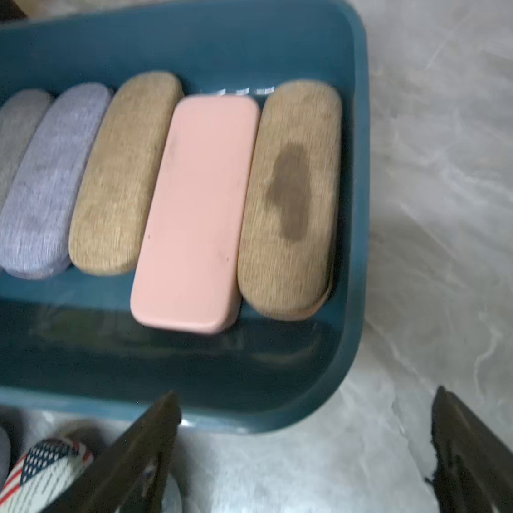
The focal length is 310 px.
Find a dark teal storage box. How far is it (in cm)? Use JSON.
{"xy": [1, 339], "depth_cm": 24.0}
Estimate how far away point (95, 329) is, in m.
0.232
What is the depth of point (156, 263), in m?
0.204
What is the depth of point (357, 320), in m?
0.136
